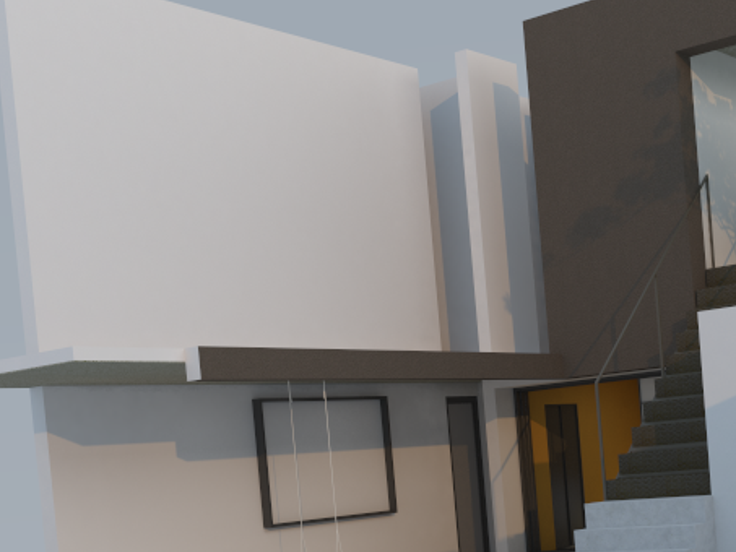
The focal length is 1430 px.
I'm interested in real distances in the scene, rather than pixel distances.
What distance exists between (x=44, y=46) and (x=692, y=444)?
21.6 feet

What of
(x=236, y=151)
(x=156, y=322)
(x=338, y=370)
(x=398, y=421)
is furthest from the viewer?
(x=398, y=421)

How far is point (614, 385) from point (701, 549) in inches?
268

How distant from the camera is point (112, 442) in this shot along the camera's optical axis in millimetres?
12937

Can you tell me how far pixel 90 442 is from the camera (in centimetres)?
1275

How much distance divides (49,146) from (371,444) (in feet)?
15.5

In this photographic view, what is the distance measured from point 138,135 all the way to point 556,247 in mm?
4408

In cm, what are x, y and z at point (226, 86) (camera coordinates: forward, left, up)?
(1476, 137, 181)

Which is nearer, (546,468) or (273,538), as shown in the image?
(273,538)

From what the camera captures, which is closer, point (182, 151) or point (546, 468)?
point (182, 151)

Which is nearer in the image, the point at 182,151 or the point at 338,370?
the point at 338,370

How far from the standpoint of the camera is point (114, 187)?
530 inches

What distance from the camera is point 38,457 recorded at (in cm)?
1250

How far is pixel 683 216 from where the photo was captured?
14.3m

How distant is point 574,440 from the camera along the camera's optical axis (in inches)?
675

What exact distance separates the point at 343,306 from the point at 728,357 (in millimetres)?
5158

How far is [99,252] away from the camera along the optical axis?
13209 mm

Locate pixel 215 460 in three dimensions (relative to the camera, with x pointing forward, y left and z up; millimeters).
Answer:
(13819, 1469, -1758)

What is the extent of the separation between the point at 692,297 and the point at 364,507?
13.5 ft

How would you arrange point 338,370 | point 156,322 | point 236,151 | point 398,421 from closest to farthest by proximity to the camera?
point 338,370 → point 156,322 → point 236,151 → point 398,421

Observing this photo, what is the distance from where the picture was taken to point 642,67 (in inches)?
578

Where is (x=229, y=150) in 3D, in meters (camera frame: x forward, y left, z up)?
(14.66, 1.34, 1.20)

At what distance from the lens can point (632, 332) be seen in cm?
1455
